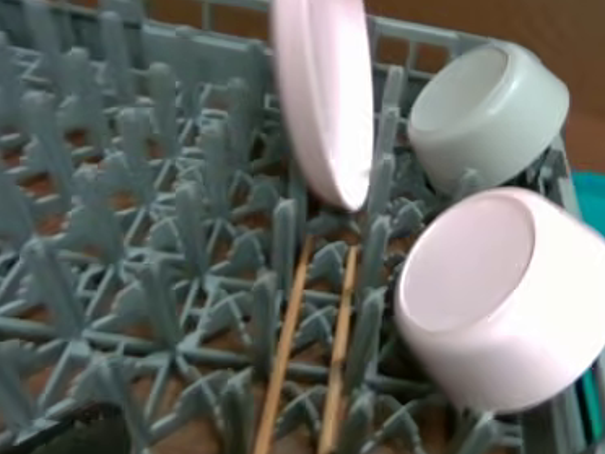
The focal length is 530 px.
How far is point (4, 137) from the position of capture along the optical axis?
41.5 cm

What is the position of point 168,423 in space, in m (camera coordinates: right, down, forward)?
(-0.067, 0.101, 0.279)

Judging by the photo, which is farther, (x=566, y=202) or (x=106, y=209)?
(x=106, y=209)

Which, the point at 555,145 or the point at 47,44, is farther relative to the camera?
the point at 47,44

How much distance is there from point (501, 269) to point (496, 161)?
0.409 feet

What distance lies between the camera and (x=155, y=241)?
34.9cm

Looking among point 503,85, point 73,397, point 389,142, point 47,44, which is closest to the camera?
point 73,397

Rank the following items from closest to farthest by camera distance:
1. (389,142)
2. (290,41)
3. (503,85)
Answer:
(290,41) < (503,85) < (389,142)

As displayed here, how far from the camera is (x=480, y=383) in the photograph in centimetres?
23.1

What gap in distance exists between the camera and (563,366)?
8.53 inches

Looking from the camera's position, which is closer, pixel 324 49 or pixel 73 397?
pixel 73 397

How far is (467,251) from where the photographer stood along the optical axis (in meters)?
0.255

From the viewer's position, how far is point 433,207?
388 millimetres

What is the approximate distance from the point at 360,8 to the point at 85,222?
0.242 m

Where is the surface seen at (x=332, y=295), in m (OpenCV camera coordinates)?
(0.020, 0.044, 0.338)

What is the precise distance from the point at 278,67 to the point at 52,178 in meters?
0.203

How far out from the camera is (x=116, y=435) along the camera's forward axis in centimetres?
9.6

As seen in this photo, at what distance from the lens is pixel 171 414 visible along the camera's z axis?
0.280m

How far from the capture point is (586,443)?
22.2cm

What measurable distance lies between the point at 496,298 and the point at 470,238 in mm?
45

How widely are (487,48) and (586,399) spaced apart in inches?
9.54

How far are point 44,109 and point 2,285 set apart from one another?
0.374 ft

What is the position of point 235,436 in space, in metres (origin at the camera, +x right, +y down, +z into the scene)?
(-0.034, 0.107, 0.275)
